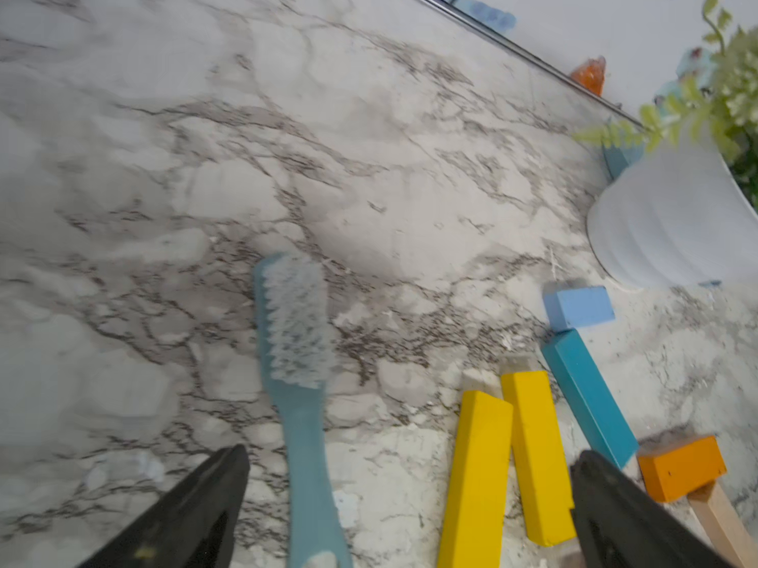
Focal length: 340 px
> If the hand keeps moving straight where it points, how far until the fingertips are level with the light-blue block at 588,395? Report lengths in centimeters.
Approx. 11.9 cm.
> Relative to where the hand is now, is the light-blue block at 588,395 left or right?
Right.
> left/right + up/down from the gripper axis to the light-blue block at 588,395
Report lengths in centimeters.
13.2 cm right; 9.9 cm down.
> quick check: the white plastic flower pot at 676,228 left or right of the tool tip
Right.
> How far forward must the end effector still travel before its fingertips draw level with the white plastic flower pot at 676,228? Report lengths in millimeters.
Approx. 175 mm.
